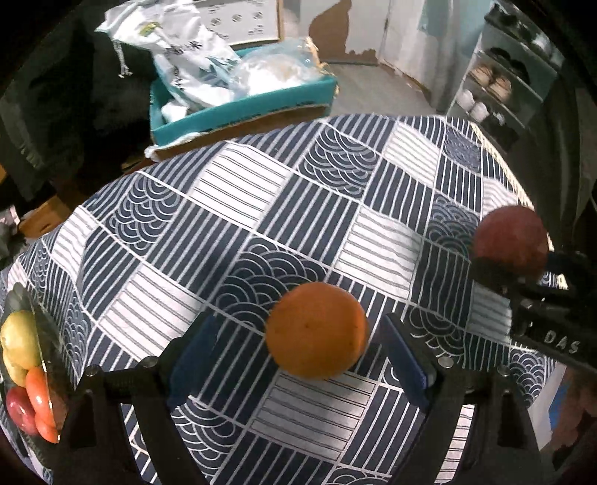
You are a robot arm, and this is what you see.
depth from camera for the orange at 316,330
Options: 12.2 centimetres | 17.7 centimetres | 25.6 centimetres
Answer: 12.2 centimetres
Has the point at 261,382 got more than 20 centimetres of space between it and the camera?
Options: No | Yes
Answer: No
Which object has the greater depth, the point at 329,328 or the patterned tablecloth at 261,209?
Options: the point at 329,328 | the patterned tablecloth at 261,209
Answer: the patterned tablecloth at 261,209
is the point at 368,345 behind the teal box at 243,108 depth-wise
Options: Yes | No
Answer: No
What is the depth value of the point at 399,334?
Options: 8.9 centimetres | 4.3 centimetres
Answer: 8.9 centimetres
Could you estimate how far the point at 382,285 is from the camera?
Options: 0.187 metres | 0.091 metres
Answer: 0.187 metres
